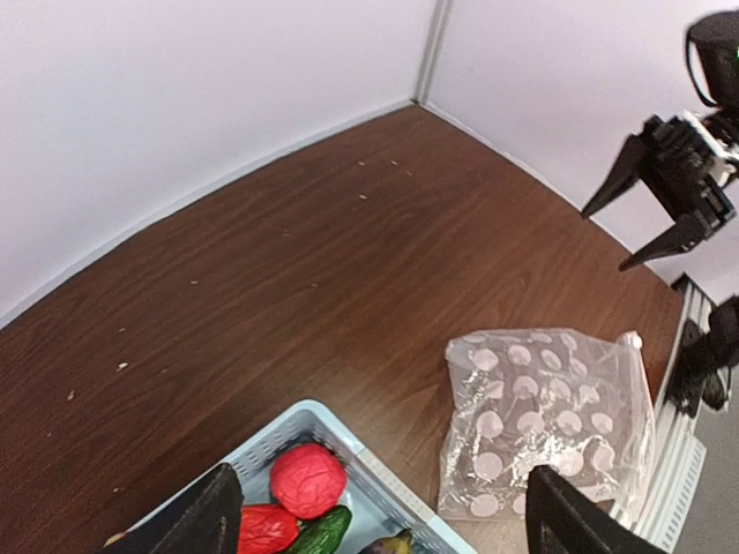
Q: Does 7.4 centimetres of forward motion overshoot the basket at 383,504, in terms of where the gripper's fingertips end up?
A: no
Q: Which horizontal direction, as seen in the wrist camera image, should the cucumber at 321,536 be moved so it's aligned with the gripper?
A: right
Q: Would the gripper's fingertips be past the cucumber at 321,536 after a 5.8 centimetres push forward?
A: no
